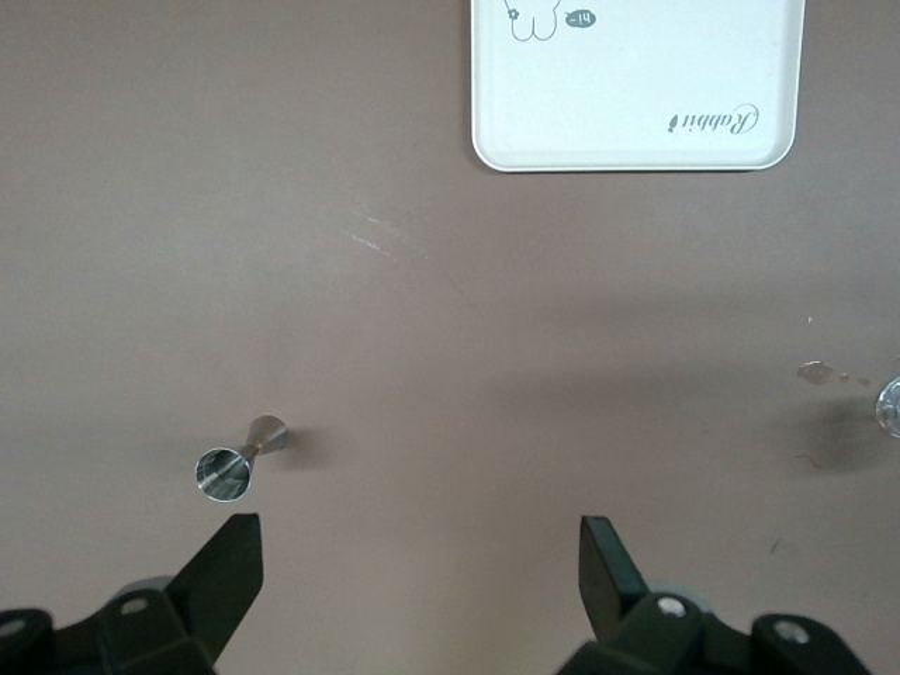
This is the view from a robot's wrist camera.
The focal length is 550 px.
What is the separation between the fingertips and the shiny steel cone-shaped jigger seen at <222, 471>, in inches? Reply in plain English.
Straight-line range from the fingertips to the shiny steel cone-shaped jigger seen at <222, 471>: 14.6 in.
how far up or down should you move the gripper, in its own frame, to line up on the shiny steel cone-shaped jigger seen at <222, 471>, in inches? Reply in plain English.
The TCP, moving up or down in the gripper frame to center on the shiny steel cone-shaped jigger seen at <222, 471>, needs to go 3.0 in down.
